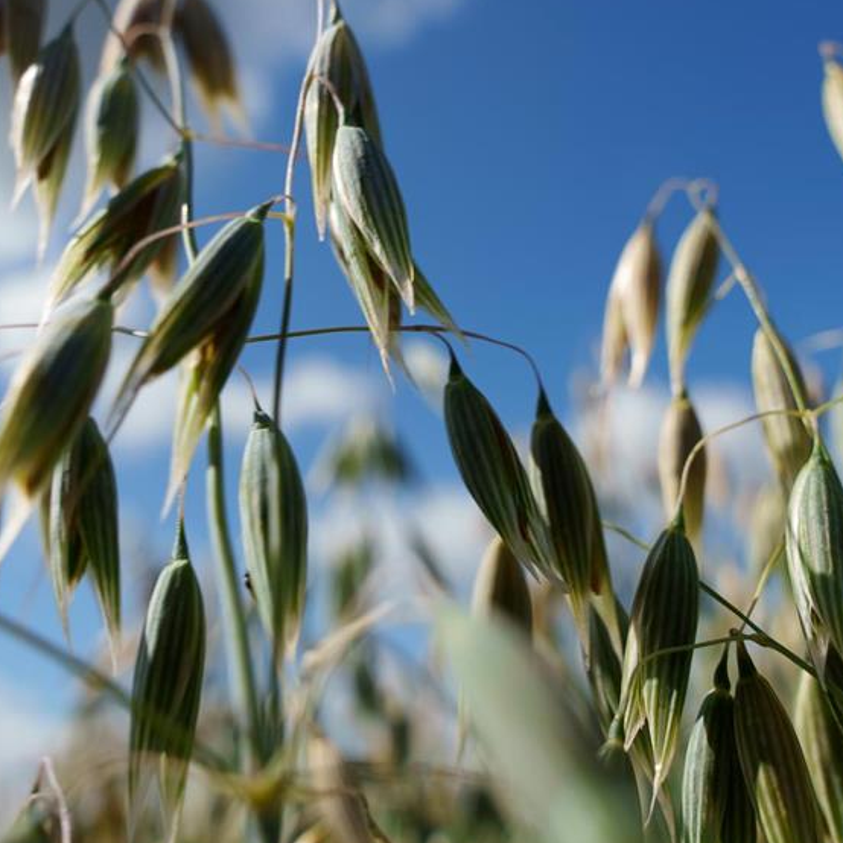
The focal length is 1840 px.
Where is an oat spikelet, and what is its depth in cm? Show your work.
Position in the image: (632, 306)
Endpoints: (607, 385), (648, 216)
Size in the image = sqrt((648 - 607)^2 + (385 - 216)^2) = 174 px
True size ≈ 2.1 cm
Distance from the camera = focal length * true size / size in the image = 1840 * 2.1 / 174 = 22.2 cm
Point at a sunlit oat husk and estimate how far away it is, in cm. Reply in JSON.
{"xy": [168, 690], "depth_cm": 15.2}
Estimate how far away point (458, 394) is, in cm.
16.1
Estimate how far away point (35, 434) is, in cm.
13.4
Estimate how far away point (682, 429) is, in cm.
19.1
